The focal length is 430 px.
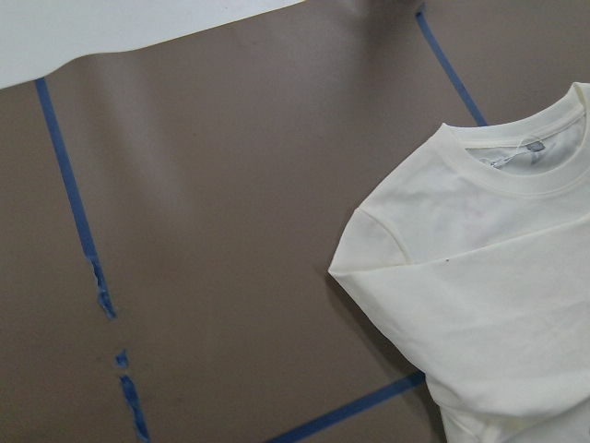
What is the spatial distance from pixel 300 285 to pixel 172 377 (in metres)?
0.128

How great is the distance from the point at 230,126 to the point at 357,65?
0.152 metres

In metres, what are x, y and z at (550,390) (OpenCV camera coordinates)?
(0.214, 0.140, 0.358)

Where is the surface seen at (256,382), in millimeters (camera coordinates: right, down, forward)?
(-31, 129, 349)

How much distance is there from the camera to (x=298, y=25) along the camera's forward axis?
46.4 centimetres

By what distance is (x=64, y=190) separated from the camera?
388 mm

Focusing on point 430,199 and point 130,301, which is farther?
point 430,199

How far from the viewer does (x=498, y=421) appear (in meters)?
0.349

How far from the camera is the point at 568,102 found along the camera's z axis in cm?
45.7

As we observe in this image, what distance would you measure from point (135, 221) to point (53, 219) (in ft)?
0.234

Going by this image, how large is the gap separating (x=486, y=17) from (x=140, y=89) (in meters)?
0.390

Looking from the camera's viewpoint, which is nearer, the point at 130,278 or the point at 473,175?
the point at 130,278

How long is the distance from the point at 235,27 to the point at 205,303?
0.960 ft

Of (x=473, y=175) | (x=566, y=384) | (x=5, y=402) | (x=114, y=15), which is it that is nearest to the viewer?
(x=5, y=402)

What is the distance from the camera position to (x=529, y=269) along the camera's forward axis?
15.48 inches

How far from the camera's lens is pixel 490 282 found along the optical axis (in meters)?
0.386

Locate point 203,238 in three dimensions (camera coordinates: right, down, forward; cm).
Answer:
(-8.2, 1.3, 38.3)

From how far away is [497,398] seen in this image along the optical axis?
1.159ft

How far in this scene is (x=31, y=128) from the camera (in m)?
0.404

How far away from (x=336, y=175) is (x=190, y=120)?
0.152 meters

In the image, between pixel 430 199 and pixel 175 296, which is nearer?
pixel 175 296

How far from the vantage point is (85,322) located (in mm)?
353

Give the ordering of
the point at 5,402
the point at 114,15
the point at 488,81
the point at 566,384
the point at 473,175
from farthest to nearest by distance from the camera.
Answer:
the point at 114,15
the point at 488,81
the point at 473,175
the point at 566,384
the point at 5,402
